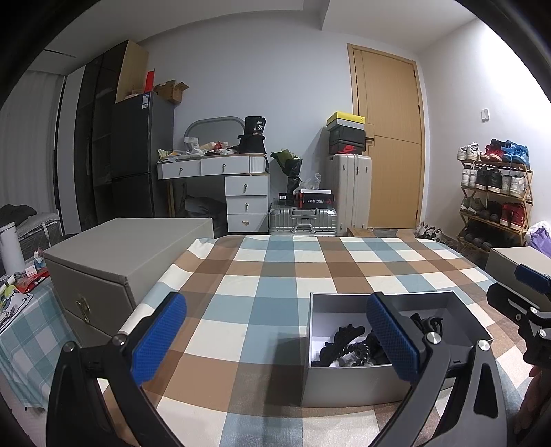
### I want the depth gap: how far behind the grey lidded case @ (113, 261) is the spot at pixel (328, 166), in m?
approximately 1.54 m

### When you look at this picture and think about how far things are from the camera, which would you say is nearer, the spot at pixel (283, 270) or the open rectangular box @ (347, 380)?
the open rectangular box @ (347, 380)

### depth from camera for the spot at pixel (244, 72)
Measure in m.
approximately 1.69 m

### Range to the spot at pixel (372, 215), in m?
approximately 2.15 m

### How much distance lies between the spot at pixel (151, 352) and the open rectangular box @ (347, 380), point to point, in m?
approximately 0.13 m

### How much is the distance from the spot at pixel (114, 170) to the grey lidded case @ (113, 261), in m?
approximately 1.92 m

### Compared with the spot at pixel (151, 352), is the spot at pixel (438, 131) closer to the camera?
no

